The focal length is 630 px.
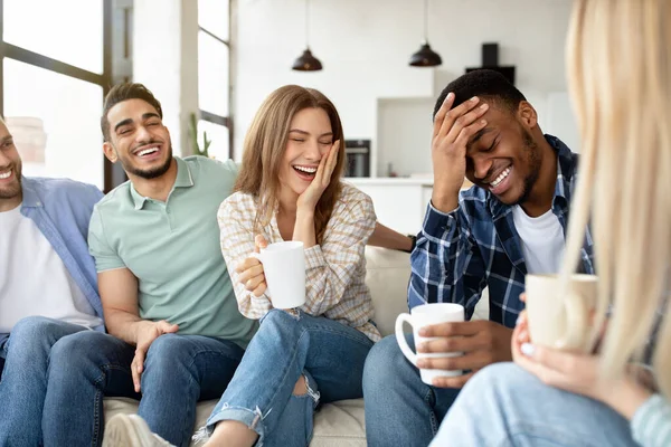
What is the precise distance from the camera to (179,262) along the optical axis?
1785mm

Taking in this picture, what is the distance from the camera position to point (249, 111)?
279 inches

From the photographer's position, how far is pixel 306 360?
1.41 m

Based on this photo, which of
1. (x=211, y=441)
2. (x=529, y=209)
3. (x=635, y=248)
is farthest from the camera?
(x=529, y=209)

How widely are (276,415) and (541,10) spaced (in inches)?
255

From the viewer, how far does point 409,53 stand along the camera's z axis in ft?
22.3

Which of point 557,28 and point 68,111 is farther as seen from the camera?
point 557,28

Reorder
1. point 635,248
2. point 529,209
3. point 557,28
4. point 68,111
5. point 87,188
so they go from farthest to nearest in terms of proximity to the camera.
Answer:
1. point 557,28
2. point 68,111
3. point 87,188
4. point 529,209
5. point 635,248

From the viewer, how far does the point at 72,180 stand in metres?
2.04

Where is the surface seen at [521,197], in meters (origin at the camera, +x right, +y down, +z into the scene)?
(0.42, -0.06, 1.41)

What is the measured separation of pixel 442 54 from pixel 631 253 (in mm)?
6526

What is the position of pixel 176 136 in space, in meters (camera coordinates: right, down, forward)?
(-1.23, -0.67, 4.87)

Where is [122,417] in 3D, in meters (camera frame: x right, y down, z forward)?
(-0.37, 0.34, 1.09)

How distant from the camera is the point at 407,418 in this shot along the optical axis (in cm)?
122

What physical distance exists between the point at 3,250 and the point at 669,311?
5.69 feet

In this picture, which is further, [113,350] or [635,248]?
[113,350]

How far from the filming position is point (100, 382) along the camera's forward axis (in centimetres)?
148

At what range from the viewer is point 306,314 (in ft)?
4.84

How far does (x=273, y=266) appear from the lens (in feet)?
4.13

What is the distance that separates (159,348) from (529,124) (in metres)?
1.01

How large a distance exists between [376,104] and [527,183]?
5520mm

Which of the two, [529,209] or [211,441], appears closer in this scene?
[211,441]

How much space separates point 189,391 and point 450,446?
0.84 m
